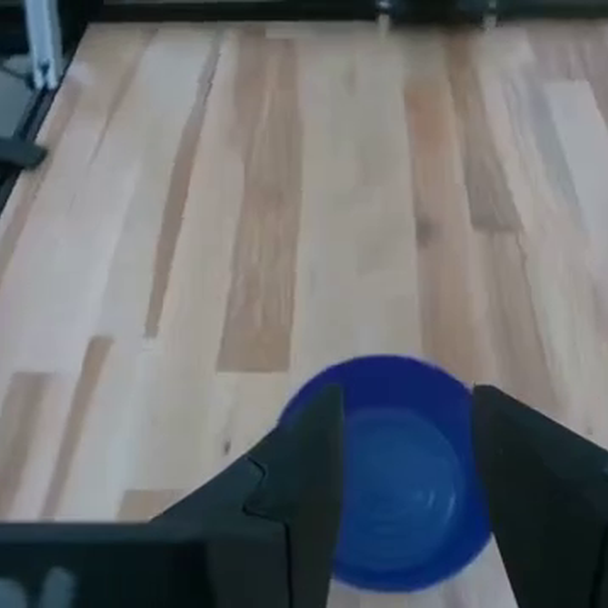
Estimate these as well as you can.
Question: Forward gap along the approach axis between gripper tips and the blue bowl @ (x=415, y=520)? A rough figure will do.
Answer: about 14 cm

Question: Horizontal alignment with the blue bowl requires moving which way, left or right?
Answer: right

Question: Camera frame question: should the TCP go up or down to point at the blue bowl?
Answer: down

